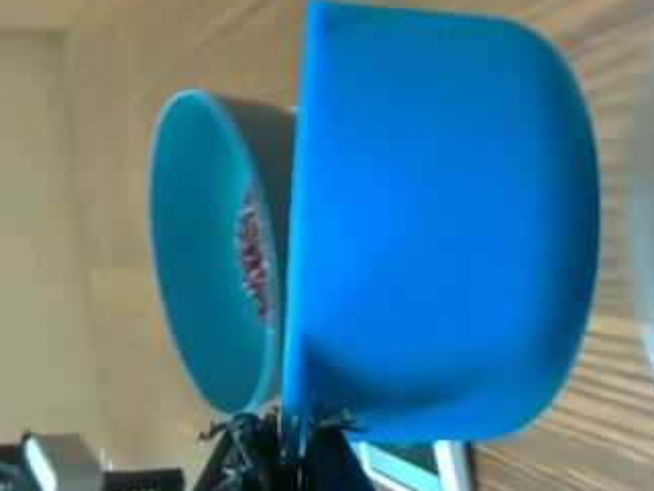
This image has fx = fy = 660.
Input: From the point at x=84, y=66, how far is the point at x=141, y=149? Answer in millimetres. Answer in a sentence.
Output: The Euclidean distance from the point at x=84, y=66 to the point at x=141, y=149 measures 299 mm.
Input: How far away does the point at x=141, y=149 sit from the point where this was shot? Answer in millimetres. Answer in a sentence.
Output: Along the camera's viewing axis, the point at x=141, y=149 is 744 mm out.
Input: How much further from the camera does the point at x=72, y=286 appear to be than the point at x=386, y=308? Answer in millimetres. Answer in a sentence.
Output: Depth-wise, the point at x=72, y=286 exceeds the point at x=386, y=308 by 1004 mm.
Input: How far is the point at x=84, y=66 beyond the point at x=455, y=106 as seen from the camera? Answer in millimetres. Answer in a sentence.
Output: The difference in camera distance, the point at x=84, y=66 minus the point at x=455, y=106, is 851 mm.
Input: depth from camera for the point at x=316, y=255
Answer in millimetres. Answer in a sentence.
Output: The distance between the lens and the point at x=316, y=255 is 95 mm.
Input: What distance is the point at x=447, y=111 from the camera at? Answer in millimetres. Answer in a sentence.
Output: Seen from the camera, the point at x=447, y=111 lies at a depth of 101 mm.
